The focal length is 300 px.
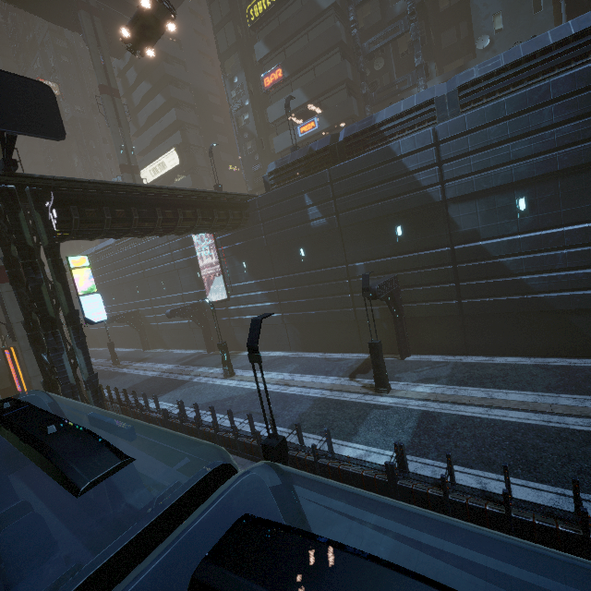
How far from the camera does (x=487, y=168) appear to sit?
13.7 metres

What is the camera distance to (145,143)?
46000mm

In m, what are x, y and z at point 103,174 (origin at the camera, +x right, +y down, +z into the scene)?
(-38.89, -24.46, 59.97)

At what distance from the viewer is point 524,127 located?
1264 centimetres

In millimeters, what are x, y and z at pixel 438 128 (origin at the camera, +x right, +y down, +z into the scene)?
(6952, -8122, 14398)

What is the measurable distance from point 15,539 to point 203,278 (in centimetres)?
2325

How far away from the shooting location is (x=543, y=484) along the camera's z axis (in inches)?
300

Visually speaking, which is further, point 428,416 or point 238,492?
point 428,416

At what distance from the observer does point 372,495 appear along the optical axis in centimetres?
816

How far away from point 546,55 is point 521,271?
8.88 m

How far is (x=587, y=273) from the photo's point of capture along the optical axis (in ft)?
41.0

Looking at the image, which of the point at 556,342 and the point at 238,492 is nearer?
the point at 238,492

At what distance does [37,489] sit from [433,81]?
33.1 meters

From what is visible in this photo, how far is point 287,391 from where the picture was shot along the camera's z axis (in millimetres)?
16203

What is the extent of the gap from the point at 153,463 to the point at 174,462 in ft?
3.17

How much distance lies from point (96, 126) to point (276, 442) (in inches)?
2897

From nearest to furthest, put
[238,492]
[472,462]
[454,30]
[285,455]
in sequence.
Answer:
[238,492] → [285,455] → [472,462] → [454,30]

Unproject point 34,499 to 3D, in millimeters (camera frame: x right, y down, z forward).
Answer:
(-5424, 4234, 6145)

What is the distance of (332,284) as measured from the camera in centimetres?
1950

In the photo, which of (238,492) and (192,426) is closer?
(238,492)

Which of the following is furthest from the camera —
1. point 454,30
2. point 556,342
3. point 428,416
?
point 454,30

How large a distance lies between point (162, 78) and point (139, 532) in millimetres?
53225

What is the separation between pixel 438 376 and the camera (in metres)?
14.4
